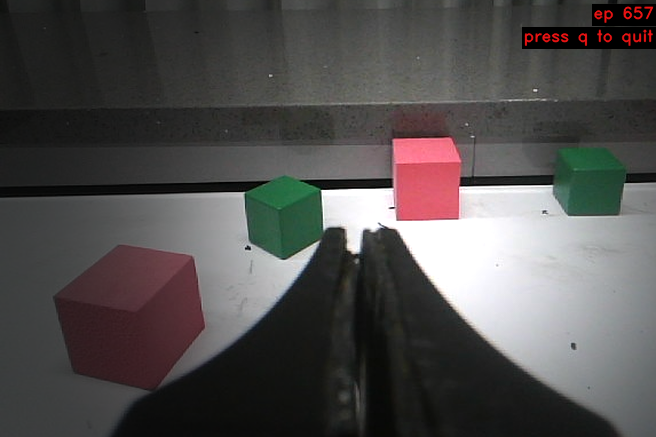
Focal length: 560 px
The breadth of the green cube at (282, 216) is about 6.5cm.
